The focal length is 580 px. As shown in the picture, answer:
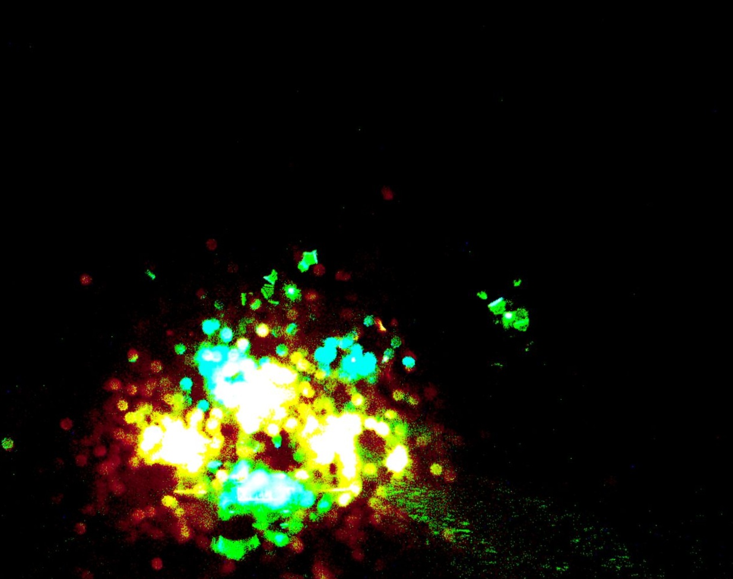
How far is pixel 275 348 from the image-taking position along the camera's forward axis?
48639 mm

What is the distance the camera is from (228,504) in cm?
444

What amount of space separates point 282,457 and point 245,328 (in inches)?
1793

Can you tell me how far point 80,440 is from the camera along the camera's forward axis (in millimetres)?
15862

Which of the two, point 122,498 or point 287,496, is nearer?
point 287,496

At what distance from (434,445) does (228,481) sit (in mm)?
7460

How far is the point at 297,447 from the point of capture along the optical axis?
4.70 metres

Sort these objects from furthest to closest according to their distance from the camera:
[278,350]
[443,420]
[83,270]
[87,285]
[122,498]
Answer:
[83,270]
[87,285]
[278,350]
[443,420]
[122,498]

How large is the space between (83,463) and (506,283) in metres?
13.7

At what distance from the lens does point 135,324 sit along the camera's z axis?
222 ft

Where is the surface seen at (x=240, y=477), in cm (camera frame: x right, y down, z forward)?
(-101, 152, 454)

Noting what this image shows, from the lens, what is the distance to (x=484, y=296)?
54.0 ft

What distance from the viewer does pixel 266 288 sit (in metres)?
49.7

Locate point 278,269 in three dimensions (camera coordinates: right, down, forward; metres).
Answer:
(-7.87, -1.93, 52.13)

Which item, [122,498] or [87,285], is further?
[87,285]

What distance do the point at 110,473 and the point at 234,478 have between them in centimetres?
610

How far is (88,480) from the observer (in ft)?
27.7

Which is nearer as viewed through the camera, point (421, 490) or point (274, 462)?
point (274, 462)

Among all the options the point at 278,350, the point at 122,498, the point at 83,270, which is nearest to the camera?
the point at 122,498

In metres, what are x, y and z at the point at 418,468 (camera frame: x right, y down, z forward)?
(0.85, 2.84, 9.39)

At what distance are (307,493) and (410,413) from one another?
8.66 meters

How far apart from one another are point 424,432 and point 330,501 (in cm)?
763

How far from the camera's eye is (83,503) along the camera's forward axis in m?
6.69
